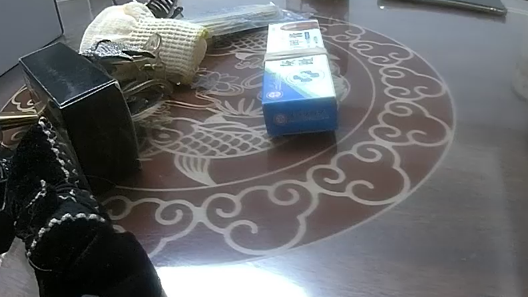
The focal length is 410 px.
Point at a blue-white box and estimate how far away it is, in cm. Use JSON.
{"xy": [297, 86], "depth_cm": 27.3}
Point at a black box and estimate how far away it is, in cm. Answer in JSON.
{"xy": [76, 95], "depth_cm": 20.7}
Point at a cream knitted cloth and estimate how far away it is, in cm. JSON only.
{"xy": [131, 23], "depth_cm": 33.3}
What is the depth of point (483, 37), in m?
0.426
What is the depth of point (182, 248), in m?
0.213
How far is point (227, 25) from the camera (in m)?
0.401
